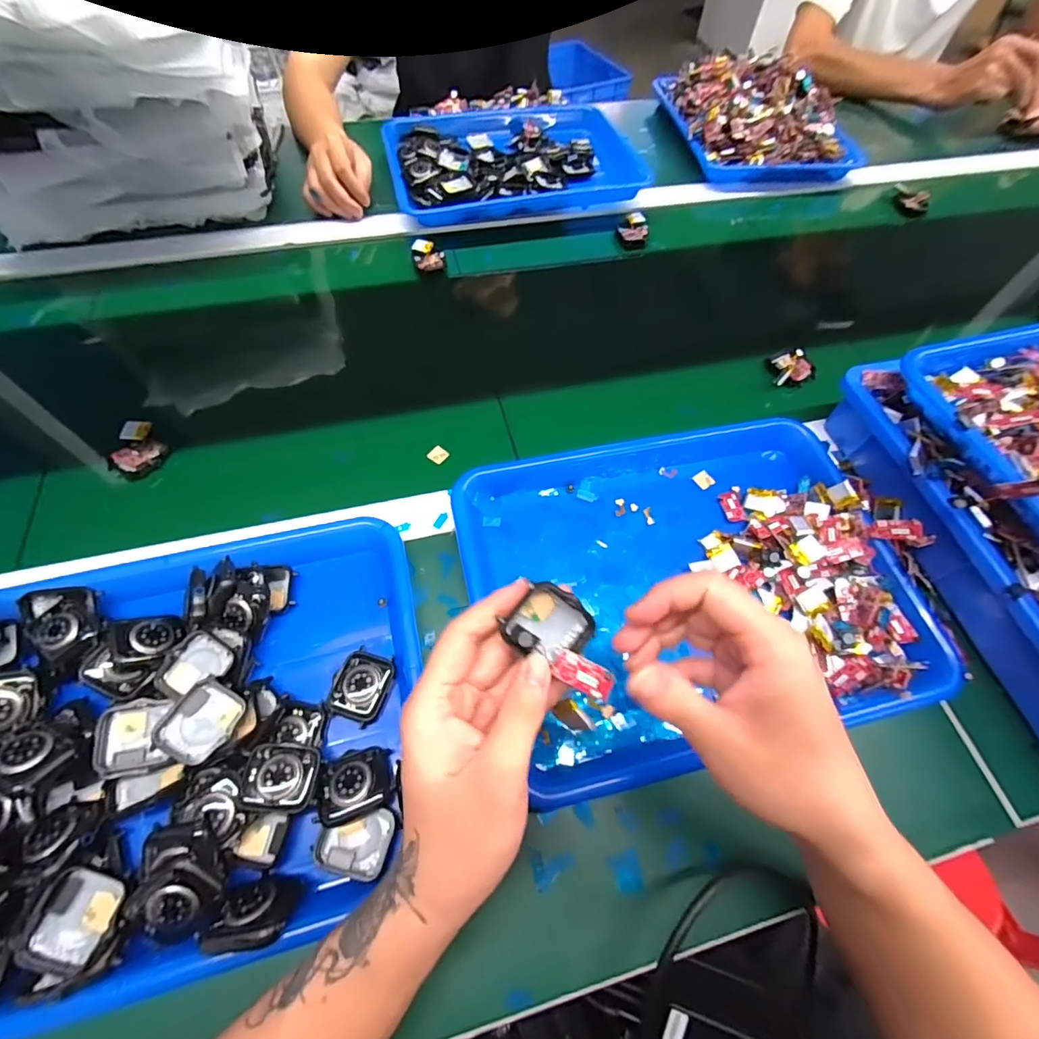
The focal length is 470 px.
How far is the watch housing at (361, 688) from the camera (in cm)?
32.3
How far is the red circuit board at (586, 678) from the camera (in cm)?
24.0
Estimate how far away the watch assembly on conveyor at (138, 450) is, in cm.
42.5
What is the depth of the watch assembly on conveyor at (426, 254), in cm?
57.8
